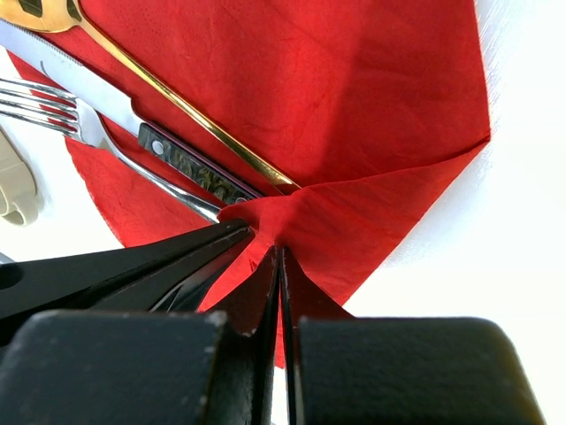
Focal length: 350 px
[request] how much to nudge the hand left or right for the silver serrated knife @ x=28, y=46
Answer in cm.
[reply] 11.6cm to the left.
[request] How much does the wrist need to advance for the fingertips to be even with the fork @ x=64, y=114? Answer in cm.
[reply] Close to 6.7cm.
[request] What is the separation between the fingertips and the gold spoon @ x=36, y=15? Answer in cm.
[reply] That's about 13.7cm.
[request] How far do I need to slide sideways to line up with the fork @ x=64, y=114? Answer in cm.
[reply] It comes to 10.9cm to the left.
